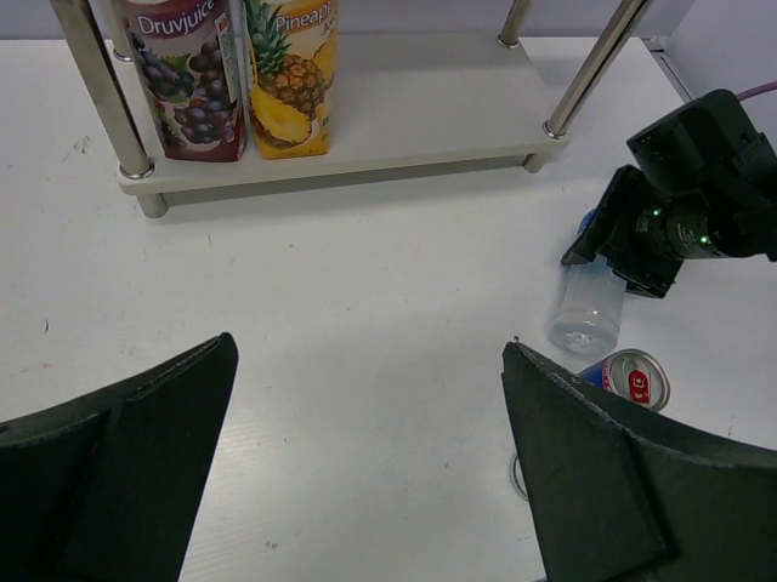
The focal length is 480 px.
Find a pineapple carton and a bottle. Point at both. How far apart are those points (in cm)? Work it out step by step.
Pineapple carton: pixel (293, 33), depth ≈ 34.8 cm
Bottle: pixel (586, 321), depth ≈ 46.4 cm
Offset across the image ≈ 34.5 cm
Depth offset = 46.4 - 34.8 = 11.6 cm
Total distance = sqrt(offset across the image^2 + depth offset^2) = sqrt(34.5^2 + 11.6^2) = 36.4 cm
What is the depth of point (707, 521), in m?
0.056
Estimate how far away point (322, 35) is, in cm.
36.1
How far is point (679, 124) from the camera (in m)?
0.329
